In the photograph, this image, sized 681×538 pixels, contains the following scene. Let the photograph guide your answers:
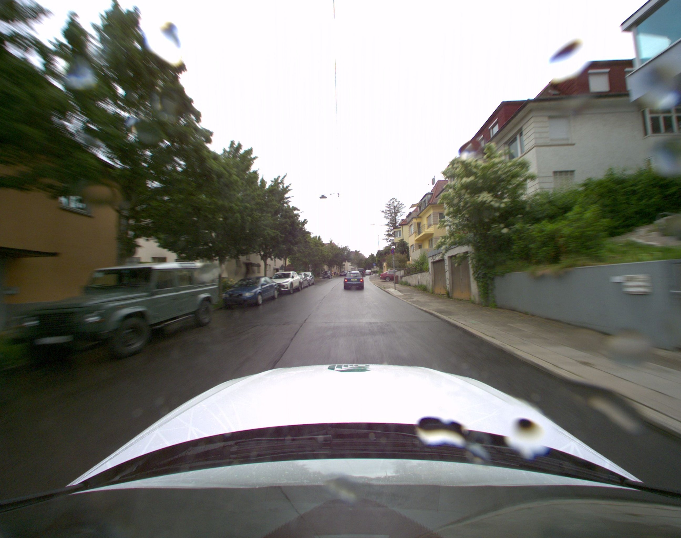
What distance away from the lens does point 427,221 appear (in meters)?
34.0

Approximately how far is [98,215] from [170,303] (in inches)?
340

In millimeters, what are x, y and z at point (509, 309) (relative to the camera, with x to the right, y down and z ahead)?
(5440, 1381, 8437)

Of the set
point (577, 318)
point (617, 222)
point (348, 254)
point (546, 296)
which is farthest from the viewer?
point (348, 254)

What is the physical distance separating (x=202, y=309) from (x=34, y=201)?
24.3ft

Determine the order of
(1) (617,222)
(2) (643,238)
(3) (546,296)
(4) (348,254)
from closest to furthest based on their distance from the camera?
(3) (546,296)
(2) (643,238)
(1) (617,222)
(4) (348,254)

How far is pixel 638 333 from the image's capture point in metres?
4.79

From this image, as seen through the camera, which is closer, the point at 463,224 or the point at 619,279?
the point at 619,279

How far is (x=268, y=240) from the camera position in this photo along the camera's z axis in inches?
806

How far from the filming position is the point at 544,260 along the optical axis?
24.4ft

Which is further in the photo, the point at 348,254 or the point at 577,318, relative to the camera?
the point at 348,254

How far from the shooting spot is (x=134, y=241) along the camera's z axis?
826 centimetres

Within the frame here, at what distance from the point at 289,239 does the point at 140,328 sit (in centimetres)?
1930

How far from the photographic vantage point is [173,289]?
21.8 ft

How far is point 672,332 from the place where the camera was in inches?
170

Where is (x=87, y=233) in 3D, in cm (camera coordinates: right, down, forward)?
(-1079, -138, 1069)

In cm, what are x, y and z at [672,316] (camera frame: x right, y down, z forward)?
(554, 83, 432)

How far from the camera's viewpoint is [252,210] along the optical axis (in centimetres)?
1409

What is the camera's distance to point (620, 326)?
5.11 metres

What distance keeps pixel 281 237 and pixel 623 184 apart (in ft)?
71.6

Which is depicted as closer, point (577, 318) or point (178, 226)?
point (577, 318)

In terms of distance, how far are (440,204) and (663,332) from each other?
7344mm

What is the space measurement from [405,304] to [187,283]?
8488mm
